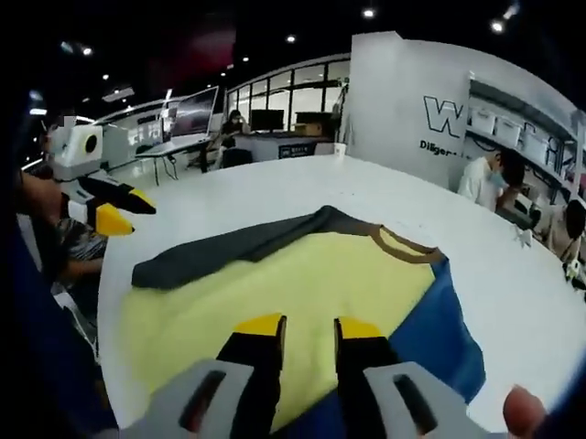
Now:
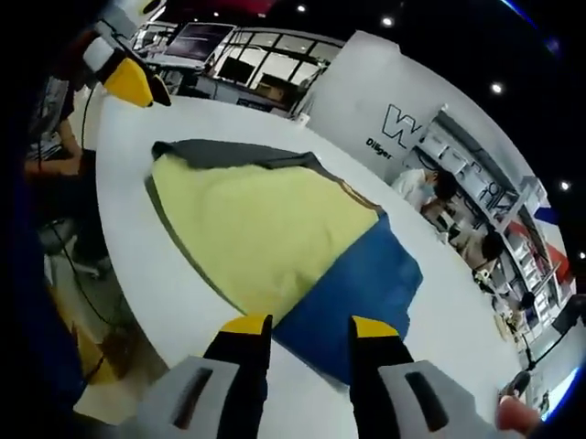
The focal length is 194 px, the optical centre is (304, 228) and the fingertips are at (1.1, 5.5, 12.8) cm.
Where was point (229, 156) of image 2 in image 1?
[209, 260]
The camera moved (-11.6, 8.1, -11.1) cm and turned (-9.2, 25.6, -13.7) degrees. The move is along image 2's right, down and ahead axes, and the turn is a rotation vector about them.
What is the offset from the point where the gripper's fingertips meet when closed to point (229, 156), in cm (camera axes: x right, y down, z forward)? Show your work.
Same point in image 1: (209, 260)
Lens distortion: small
With the camera's turn undone = (209, 260) rotated by (9.2, -25.6, 13.7) degrees = (56, 188)
Shift in x = 56 − 229 = -173 px
Pixels from centre = 56 − 304 = -248 px
Depth = (focal length × move right − pixels from centre × move ahead) ÷ shift = (194 × (-11.6) − (-248) × (-11.1)) ÷ (-173) = (-2250.4 − 2752.8) ÷ (-173) = -5003.2 ÷ (-173) = 28.9 cm
Right of the camera ≈ -12.6 cm
Down from the camera ≈ -12.0 cm
From the fingertips = (right, down, depth) − fingertips = (-12.6, -12.0, 28.9) − (1.1, 5.5, 12.8) = (-13.7, -17.5, 16.1) cm
Would closing now pinch that exact spot? no
